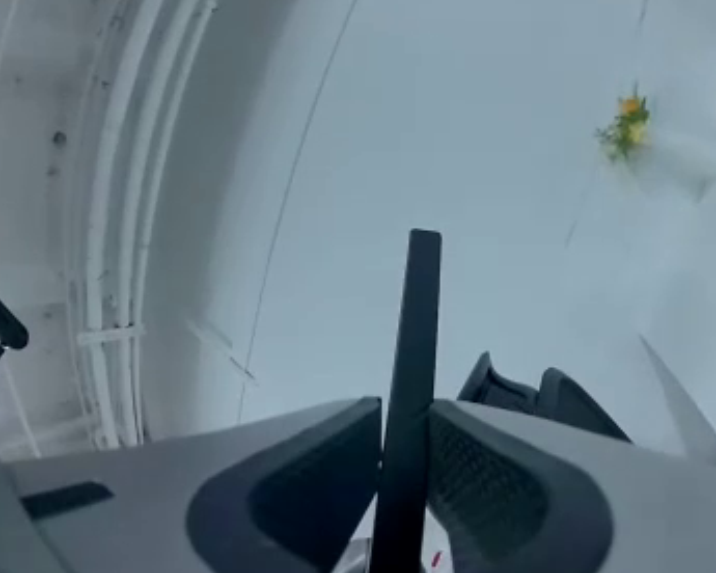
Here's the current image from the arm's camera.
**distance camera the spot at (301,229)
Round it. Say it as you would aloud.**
one hundred thirty-three centimetres

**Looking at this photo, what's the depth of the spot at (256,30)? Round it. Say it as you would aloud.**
one hundred thirty-six centimetres

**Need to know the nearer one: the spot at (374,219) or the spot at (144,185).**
the spot at (374,219)

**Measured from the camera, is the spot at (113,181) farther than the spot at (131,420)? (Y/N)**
N

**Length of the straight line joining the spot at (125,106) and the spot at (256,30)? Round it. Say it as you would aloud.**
eighty-two centimetres

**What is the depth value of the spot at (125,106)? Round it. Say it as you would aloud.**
one hundred eleven centimetres

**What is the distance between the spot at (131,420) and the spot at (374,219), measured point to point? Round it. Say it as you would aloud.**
two hundred thirty centimetres

